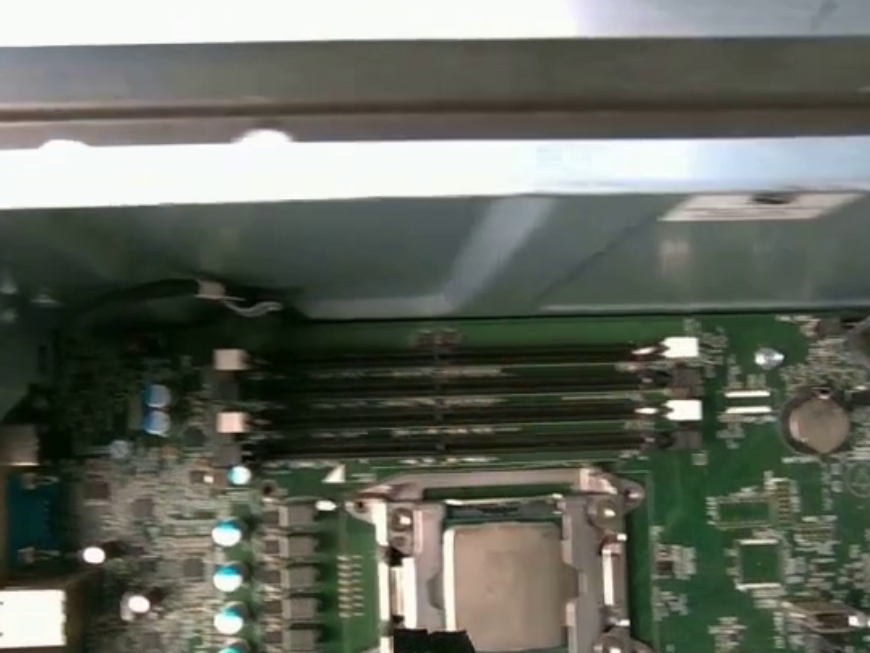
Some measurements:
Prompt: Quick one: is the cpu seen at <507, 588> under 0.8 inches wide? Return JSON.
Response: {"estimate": false}

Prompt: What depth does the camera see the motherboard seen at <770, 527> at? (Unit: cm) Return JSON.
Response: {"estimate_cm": 22}

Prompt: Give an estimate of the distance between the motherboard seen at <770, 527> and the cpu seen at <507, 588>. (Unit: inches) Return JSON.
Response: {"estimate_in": 4}

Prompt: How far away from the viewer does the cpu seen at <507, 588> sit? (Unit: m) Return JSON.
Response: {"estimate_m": 0.21}

